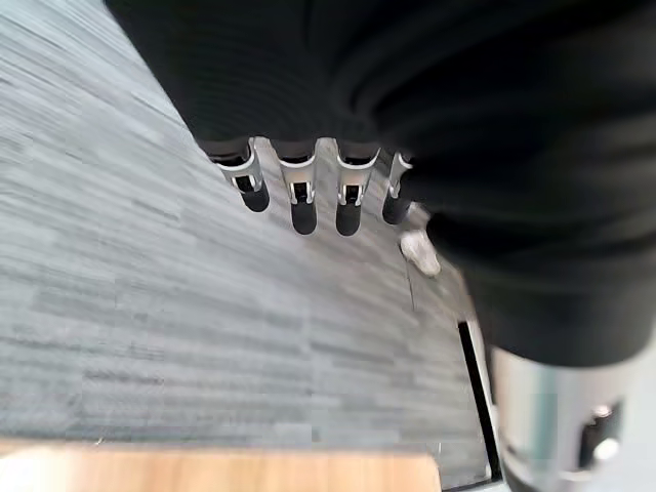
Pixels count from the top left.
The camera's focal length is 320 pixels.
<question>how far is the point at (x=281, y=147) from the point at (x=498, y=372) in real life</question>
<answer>about 10.3 centimeters</answer>
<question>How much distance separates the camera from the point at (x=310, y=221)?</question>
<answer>about 20.4 centimeters</answer>
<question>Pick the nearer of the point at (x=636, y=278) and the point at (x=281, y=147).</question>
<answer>the point at (x=636, y=278)</answer>
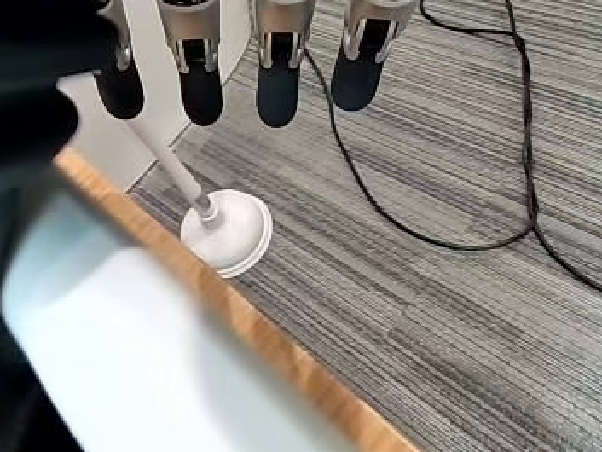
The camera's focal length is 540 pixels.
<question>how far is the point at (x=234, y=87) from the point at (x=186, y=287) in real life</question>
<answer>about 74.4 centimeters</answer>
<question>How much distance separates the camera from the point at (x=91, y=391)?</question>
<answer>about 6.8 centimeters</answer>
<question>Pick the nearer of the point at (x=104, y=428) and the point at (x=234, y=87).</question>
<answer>the point at (x=104, y=428)</answer>
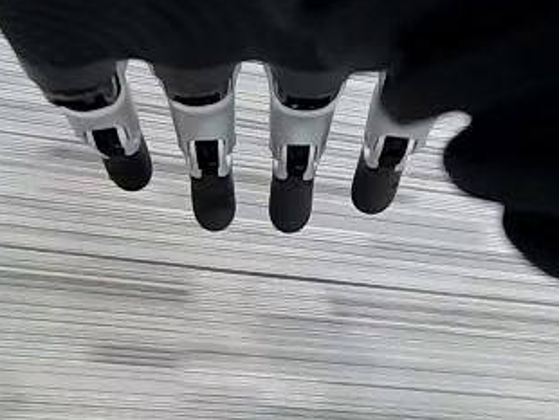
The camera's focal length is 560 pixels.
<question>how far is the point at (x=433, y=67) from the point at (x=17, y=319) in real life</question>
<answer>about 50.8 centimeters</answer>
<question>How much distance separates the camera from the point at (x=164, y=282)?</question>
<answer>about 52.2 centimeters</answer>
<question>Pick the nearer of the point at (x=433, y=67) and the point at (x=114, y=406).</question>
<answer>the point at (x=433, y=67)</answer>
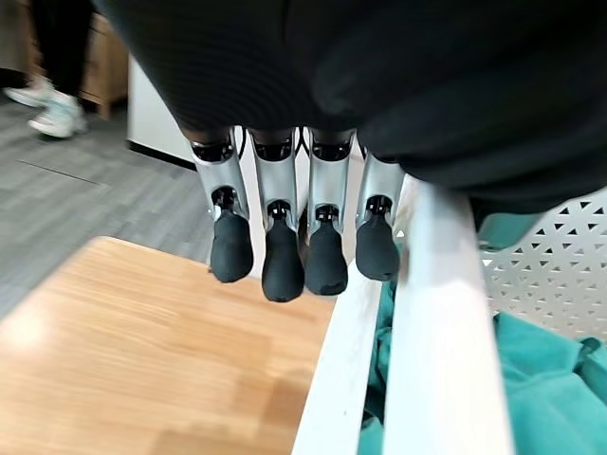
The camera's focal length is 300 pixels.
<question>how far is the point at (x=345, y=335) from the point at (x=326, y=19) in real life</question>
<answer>about 12.3 centimeters</answer>
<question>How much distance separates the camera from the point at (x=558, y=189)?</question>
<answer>about 7.1 centimeters</answer>
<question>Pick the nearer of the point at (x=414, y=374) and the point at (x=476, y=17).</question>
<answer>the point at (x=476, y=17)</answer>
